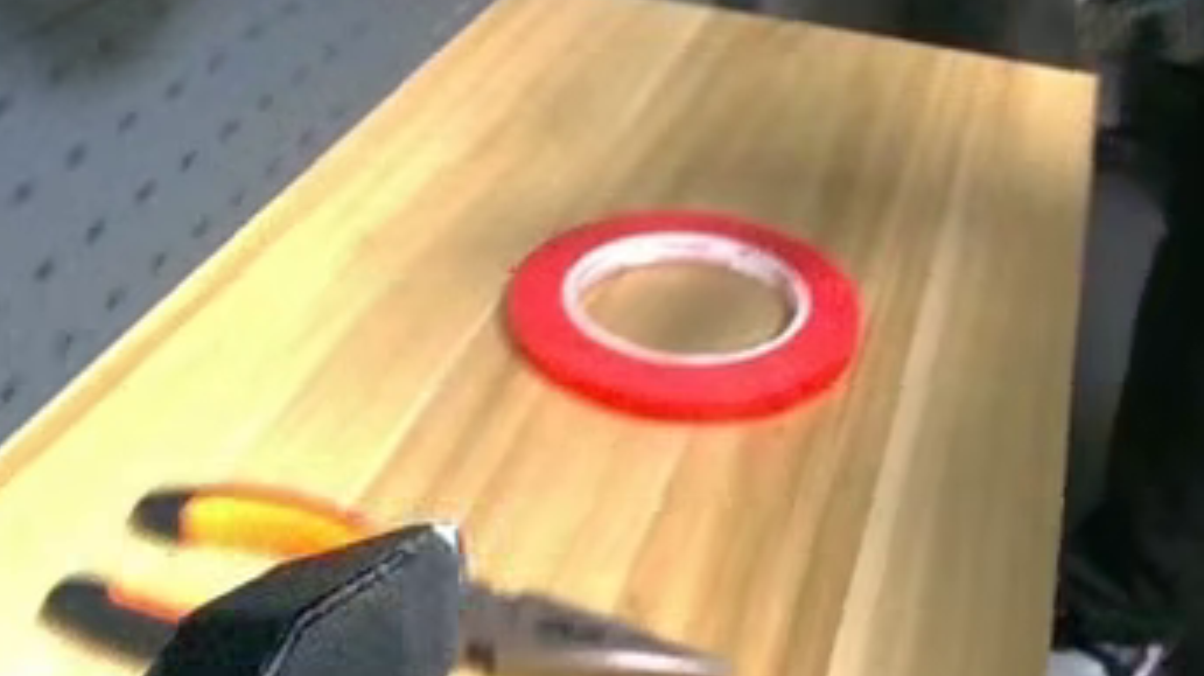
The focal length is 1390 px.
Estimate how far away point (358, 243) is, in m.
0.476
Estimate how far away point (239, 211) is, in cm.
48.0
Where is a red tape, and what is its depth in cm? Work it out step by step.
Position in the image: (761, 380)
Endpoints: (509, 315), (859, 315)
Size in the image = 859 - 509 = 350 px
Actual size ~ 11.4 cm
Depth = focal length * actual size / size in the image = 1390 * 11.4 / 350 = 45.3 cm
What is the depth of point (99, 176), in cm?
40.6
